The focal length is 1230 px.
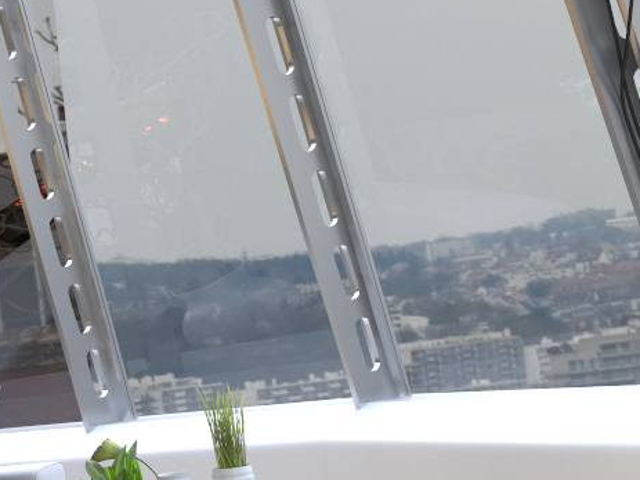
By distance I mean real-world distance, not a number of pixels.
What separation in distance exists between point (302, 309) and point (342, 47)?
1.10m

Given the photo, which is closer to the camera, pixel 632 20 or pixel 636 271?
pixel 632 20

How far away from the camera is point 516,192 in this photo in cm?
405

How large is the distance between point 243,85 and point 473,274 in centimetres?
119

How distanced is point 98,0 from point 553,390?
2.34 m

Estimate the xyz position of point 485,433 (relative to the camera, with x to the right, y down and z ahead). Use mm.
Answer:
(513, 600, 3806)

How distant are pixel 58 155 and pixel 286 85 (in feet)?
3.78

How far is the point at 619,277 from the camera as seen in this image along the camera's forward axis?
383 centimetres

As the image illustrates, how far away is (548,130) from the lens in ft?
12.6

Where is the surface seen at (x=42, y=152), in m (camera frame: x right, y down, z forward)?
(-1.16, -0.36, 5.11)

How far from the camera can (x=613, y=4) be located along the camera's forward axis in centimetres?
352

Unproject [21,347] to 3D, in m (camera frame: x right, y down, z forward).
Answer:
(-1.35, 0.49, 5.50)

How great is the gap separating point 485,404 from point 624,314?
1.84 ft

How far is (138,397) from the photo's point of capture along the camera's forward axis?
5.35 meters

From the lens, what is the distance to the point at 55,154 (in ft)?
16.9

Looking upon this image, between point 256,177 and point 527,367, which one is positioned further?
point 256,177

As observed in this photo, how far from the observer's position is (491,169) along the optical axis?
410 centimetres

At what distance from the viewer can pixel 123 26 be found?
4.90 m

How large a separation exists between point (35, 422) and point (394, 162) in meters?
2.24

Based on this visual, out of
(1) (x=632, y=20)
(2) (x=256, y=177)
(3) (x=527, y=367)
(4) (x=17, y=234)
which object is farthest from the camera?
(4) (x=17, y=234)

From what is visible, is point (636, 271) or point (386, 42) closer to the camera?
point (636, 271)

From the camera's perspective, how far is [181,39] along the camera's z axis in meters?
4.83

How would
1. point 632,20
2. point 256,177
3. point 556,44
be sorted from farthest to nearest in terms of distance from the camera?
1. point 256,177
2. point 556,44
3. point 632,20
